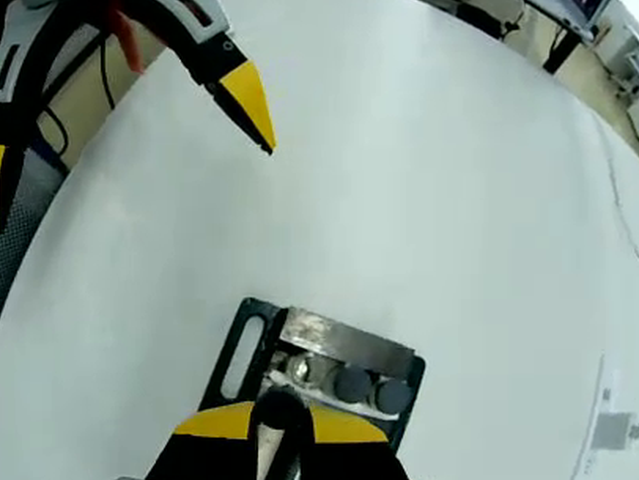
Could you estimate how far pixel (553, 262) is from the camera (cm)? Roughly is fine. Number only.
28
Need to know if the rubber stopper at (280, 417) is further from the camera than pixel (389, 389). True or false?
false
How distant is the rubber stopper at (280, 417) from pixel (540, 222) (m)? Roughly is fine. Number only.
0.32
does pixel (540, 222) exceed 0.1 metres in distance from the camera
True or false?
true
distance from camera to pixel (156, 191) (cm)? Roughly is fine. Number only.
23
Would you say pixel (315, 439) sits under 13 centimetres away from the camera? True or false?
true
